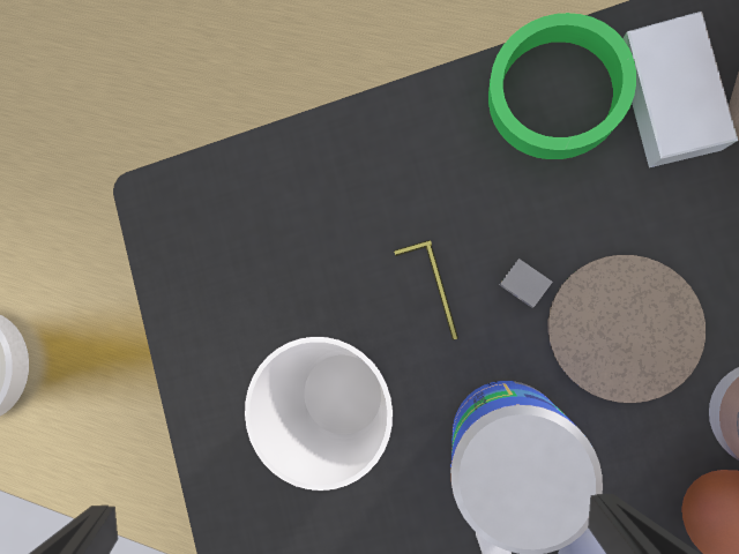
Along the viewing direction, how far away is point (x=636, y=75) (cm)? ~37 cm.
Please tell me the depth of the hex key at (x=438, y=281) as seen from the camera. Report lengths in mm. ~401 mm.
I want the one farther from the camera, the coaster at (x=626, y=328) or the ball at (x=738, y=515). The coaster.
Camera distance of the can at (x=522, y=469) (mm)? ~284 mm.
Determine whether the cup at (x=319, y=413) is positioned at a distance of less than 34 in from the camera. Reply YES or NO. YES.
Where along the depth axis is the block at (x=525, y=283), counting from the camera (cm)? ~38 cm.
